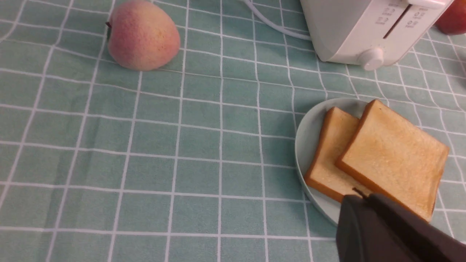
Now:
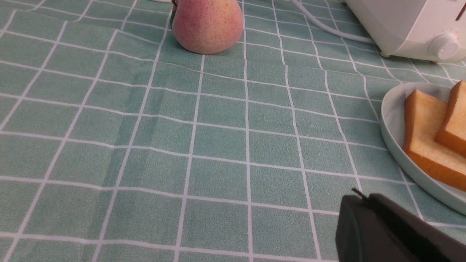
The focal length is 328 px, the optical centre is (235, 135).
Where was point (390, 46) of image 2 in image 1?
[324, 54]
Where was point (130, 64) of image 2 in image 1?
[67, 88]
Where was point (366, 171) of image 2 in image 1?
[273, 193]
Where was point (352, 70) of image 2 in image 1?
[286, 78]
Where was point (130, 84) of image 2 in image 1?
[68, 112]
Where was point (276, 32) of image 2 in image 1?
[219, 32]
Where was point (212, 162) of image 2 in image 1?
[140, 195]
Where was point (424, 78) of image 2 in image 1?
[352, 83]
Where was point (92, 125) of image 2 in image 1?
[32, 166]
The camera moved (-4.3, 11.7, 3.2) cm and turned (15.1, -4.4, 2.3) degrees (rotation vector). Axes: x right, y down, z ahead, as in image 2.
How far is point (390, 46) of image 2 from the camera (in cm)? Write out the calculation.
Same point in image 1: (324, 54)
Lens distortion: small
Without the rotation = (324, 54) rotated by (-15.1, 4.4, -2.3) degrees = (347, 137)
Shift in y = 137 - 46 = 91 px
Pixels from centre = 137 - 135 = 2 px
Depth = (focal length · move down - pixels from centre · move ahead) / shift = (328 · 11.7 - 2 · 3.2) / 91 = (3837.6 - 6.4) / 91 = 3831.2 / 91 = 42.1 cm
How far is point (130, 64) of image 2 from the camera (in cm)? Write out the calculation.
Same point in image 1: (67, 88)
Lens distortion: small
Without the rotation = (67, 88) rotated by (-15.1, 4.4, -2.3) degrees = (98, 181)
Shift in y = 181 - 64 = 117 px
Pixels from centre = 181 - 135 = 46 px
Depth = (focal length · move down - pixels from centre · move ahead) / shift = (328 · 11.7 - 46 · 3.2) / 117 = (3837.6 - 147.2) / 117 = 3690.4 / 117 = 31.5 cm
